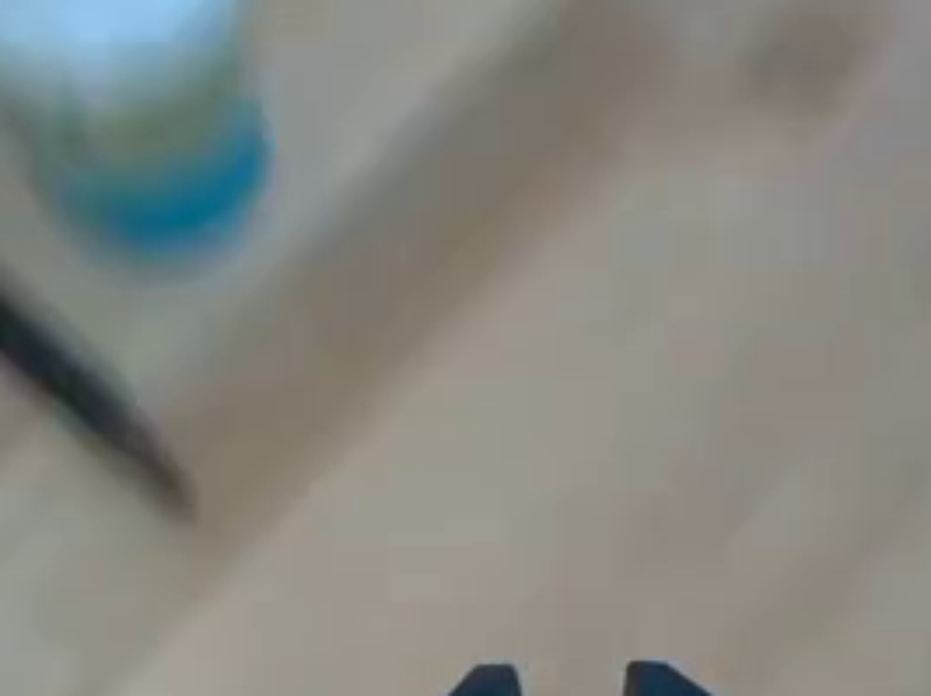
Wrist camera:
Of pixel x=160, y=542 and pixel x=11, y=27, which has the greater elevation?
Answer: Pixel x=11, y=27.
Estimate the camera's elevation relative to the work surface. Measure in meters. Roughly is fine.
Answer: 0.45 metres.
